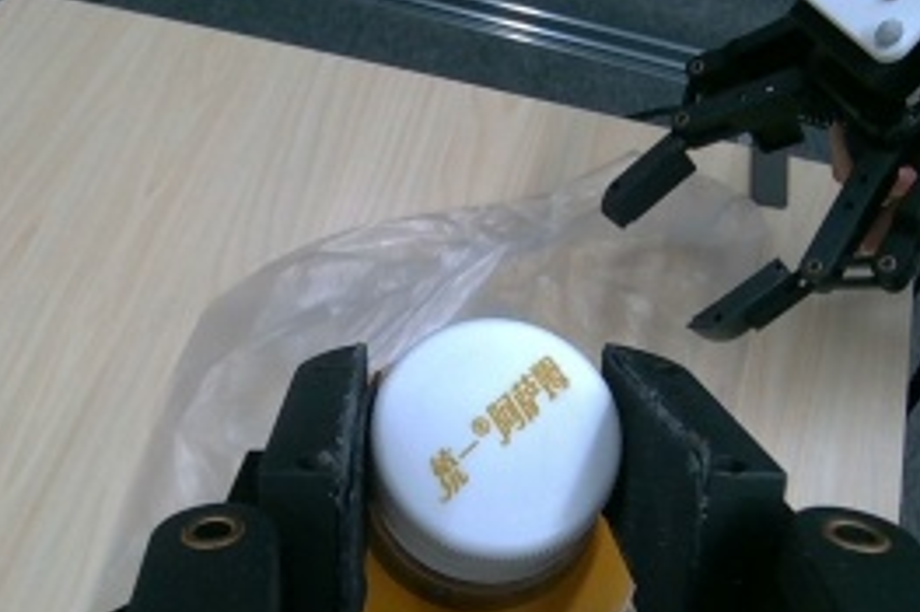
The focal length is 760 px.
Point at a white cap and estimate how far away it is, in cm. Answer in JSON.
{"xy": [494, 428], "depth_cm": 9.1}
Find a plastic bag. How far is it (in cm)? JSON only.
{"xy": [529, 260], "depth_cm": 41.7}
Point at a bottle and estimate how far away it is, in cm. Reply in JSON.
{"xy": [498, 578], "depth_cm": 9.0}
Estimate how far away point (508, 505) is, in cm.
8.8
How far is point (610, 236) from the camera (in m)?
0.423
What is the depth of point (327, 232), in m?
0.432
